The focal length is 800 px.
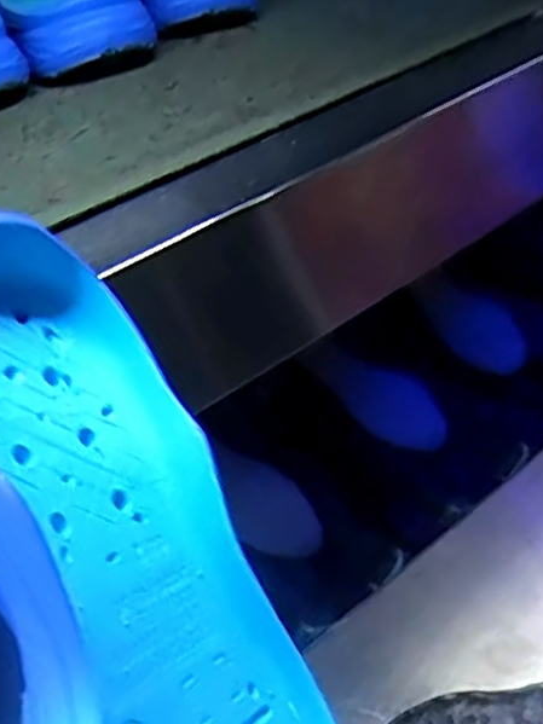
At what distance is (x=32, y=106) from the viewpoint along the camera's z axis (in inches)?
17.81

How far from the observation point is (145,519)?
23.4 centimetres

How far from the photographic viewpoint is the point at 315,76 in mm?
457

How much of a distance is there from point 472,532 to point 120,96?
0.487 meters

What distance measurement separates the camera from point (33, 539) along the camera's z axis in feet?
0.605

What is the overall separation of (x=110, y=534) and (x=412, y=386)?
720 mm

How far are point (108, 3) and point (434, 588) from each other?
20.32 inches

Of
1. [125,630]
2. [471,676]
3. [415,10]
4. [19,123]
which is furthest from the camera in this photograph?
[471,676]

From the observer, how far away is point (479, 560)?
2.315 ft

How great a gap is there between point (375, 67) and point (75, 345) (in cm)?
29.4

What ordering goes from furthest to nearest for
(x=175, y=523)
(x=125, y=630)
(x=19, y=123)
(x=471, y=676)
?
(x=471, y=676)
(x=19, y=123)
(x=175, y=523)
(x=125, y=630)

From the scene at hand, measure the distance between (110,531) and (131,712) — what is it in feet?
0.158

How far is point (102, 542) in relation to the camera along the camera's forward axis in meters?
0.220

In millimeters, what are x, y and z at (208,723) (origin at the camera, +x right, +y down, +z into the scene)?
(-17, 101, 220)

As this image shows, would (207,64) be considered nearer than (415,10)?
Yes

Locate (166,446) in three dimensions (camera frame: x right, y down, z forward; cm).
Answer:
(-3.2, 2.6, 24.3)

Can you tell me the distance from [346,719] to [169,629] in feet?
1.390

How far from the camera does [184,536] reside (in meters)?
0.240

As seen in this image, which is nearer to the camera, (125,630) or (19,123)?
(125,630)

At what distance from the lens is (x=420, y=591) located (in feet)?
2.272

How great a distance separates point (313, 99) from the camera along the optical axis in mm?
433

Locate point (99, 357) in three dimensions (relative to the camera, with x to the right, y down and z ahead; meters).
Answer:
(-0.053, -0.001, 0.249)
